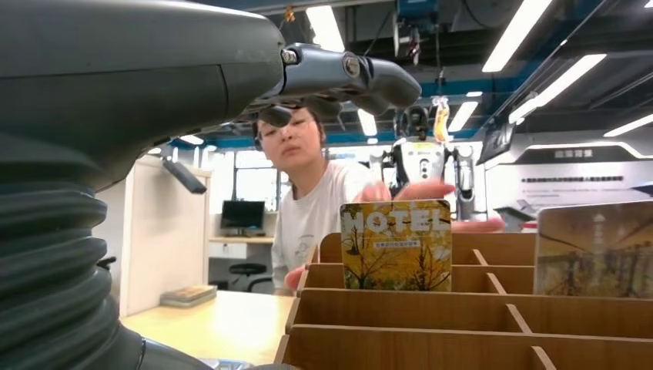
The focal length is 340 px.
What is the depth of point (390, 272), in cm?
16.0
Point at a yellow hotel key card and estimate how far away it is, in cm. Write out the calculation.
Pixel: (396, 245)
Edges: (341, 247), (452, 244)
Span in pixels = √((452 − 341)² + (247 − 244)²) = 111 px
True span ≈ 5.2 cm
Depth = focal length × true span / span in pixels = 340 × 5.2 / 111 = 15.9 cm
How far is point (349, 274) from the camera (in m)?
0.164
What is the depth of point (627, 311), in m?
0.135
